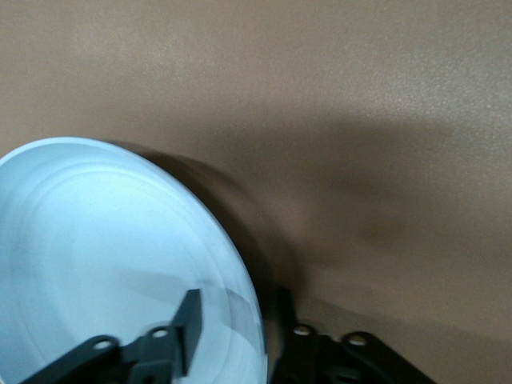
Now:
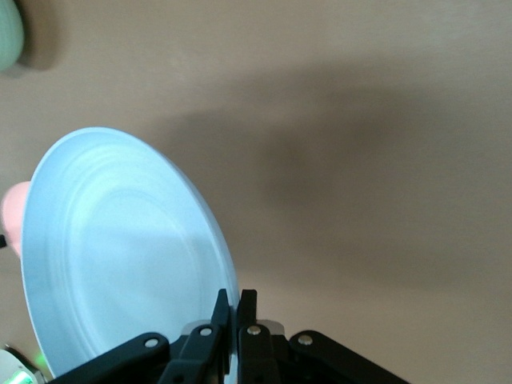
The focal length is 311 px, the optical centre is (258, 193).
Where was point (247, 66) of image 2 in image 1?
out of view
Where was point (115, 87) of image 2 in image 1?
out of view
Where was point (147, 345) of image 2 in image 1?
on the gripper
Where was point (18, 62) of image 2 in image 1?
out of view
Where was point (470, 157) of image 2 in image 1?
[273, 103]
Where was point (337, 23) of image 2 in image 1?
out of view
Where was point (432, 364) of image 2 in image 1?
out of view
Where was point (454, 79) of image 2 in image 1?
out of view
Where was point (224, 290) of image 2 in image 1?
on the gripper
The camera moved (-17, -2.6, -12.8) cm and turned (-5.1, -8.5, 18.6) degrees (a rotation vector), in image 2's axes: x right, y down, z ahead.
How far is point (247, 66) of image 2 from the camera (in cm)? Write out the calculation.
Match in image 1: out of view, so can't triangulate
Depth by eye ≈ 31.1 cm
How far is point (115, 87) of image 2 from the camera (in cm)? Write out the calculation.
Match in image 1: out of view, so can't triangulate
Depth by eye ≈ 38.9 cm
